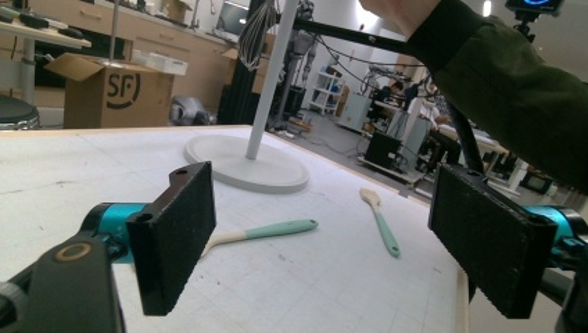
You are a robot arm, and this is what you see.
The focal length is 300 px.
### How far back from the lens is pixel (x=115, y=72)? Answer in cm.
roughly 157.4 cm

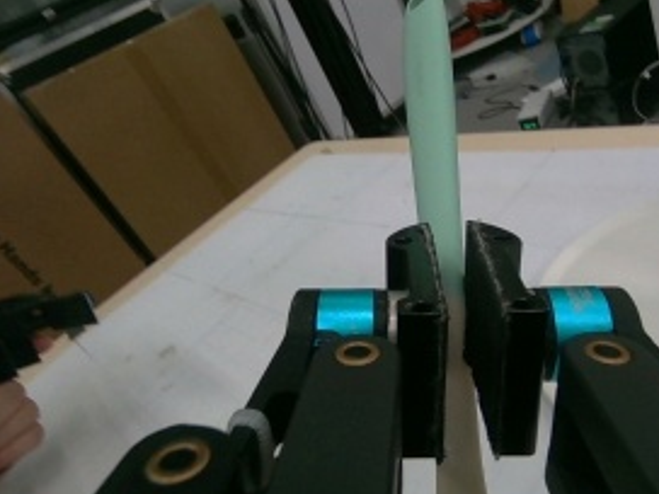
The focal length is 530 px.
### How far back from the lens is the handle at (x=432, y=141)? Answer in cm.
roughly 11.5 cm

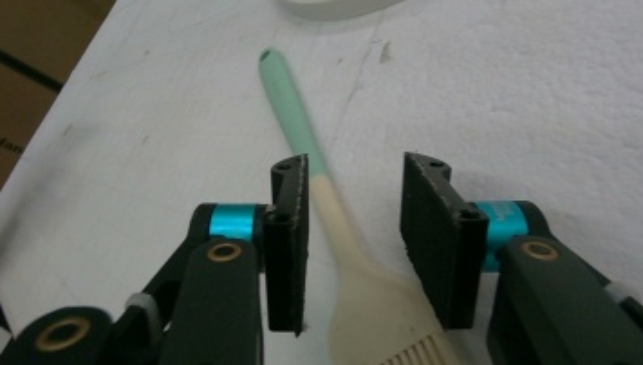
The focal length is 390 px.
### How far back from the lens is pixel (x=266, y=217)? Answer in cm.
roughly 7.6 cm

